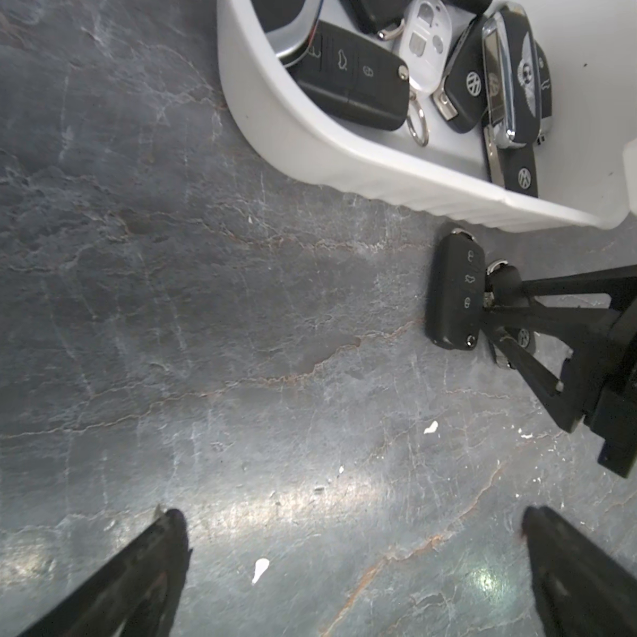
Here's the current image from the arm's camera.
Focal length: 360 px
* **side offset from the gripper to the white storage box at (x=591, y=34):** 15.3 centimetres right.
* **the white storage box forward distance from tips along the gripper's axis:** 22.2 centimetres.
